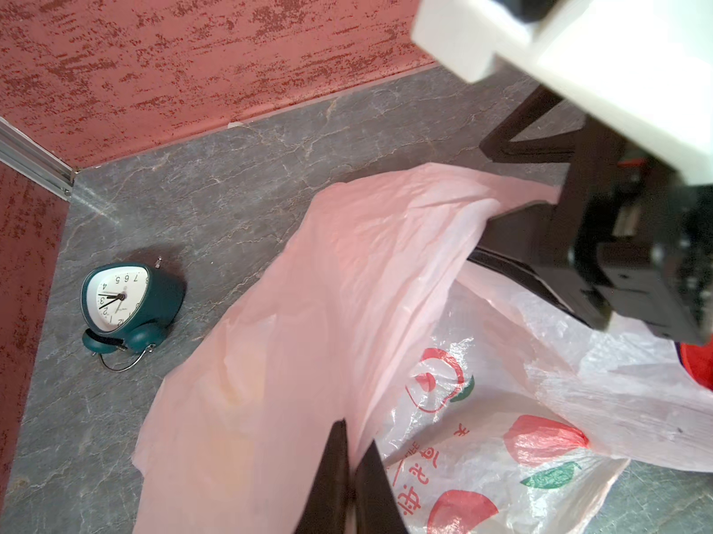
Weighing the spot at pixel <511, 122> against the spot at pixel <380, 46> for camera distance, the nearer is the spot at pixel <511, 122>.
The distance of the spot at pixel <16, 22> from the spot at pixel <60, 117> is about 4.8 inches.
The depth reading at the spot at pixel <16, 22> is 12.9 inches.
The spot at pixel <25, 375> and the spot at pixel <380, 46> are 26.0 inches apart.
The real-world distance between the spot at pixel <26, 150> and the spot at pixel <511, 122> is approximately 25.5 inches.
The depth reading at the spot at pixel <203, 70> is 16.3 inches.
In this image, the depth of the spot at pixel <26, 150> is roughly 17.3 inches.
